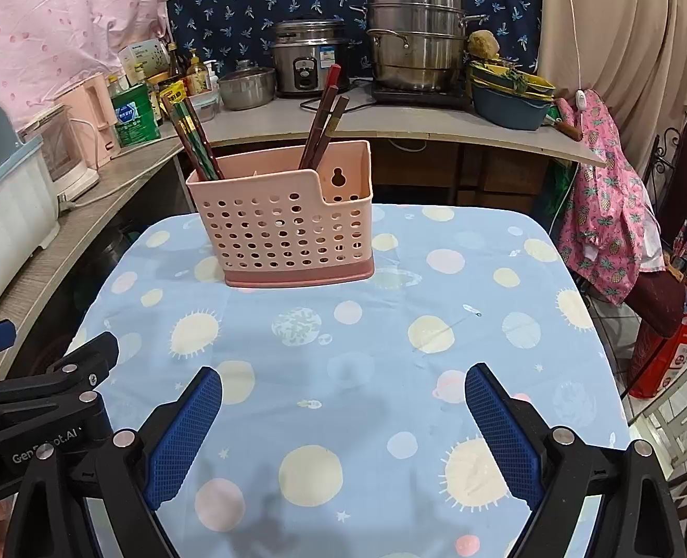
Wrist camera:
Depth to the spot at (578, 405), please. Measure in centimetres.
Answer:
23.5 cm
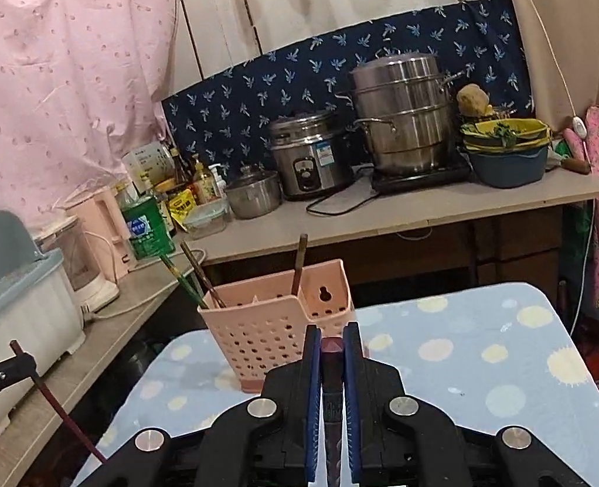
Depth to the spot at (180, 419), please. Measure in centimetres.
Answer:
46.2 cm
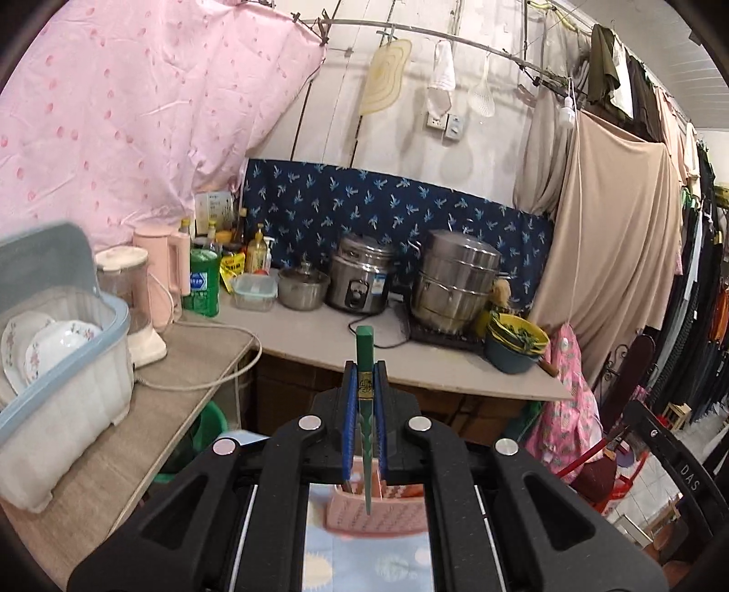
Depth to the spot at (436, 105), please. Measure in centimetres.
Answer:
87.9 cm
